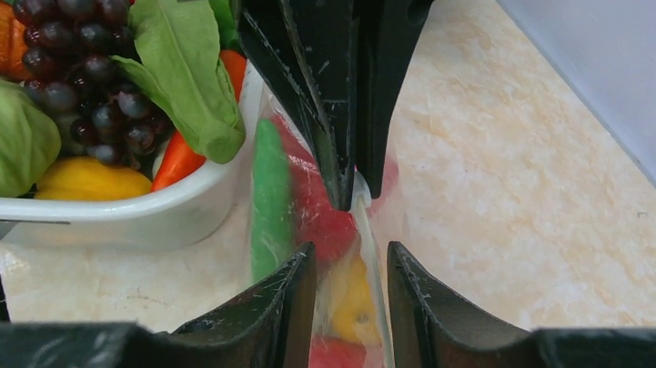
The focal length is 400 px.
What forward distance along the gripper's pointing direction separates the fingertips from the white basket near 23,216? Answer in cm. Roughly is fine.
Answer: 5 cm.
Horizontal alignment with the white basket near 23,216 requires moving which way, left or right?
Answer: Left.
